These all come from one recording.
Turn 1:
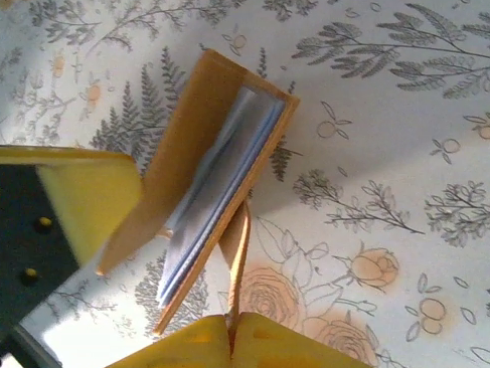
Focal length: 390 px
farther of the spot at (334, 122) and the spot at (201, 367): The spot at (334, 122)
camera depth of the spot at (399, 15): 172 millimeters
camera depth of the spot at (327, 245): 179 millimeters
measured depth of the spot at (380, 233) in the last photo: 168 millimeters
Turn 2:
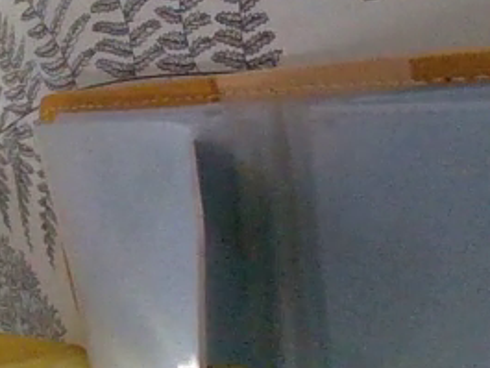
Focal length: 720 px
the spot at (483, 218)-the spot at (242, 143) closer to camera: The spot at (483, 218)
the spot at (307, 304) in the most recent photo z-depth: 117 millimeters
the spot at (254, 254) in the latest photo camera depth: 124 millimeters
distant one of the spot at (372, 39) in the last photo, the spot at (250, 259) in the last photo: The spot at (250, 259) in the last photo
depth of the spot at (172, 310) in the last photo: 140 millimeters
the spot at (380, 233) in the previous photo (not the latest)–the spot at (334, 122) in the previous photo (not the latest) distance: 54 millimeters
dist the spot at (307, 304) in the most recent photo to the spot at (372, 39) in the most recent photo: 43 millimeters
